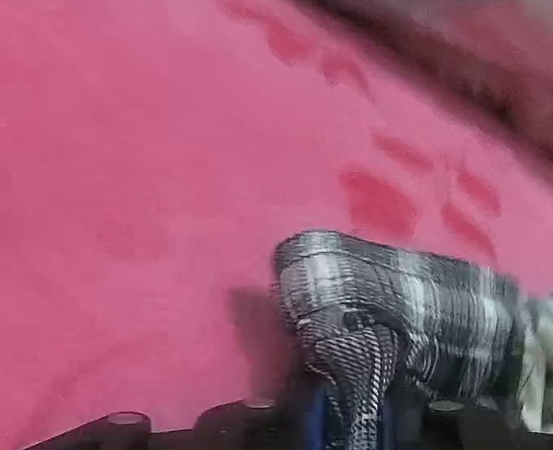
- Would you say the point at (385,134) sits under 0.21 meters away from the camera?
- No
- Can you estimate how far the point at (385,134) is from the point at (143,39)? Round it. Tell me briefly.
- About 0.18 meters.
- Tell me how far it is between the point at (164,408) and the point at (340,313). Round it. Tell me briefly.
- approx 0.05 meters
